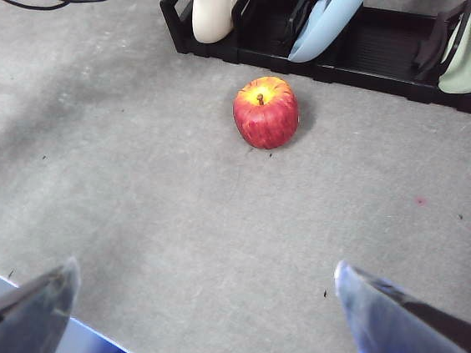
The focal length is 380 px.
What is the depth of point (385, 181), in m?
0.39
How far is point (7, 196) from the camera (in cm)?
48.6
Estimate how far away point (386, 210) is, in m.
0.38
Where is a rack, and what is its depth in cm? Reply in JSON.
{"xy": [371, 49], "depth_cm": 45.8}
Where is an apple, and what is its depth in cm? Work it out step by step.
Position in the image: (266, 112)
Edge pixels: (251, 81), (282, 144)
Span in pixels = √((282 - 251)² + (144 - 81)²) = 70 px
Real span ≈ 7.6 cm
Depth = focal length · real span / span in pixels = 380 · 7.6 / 70 = 41.3 cm
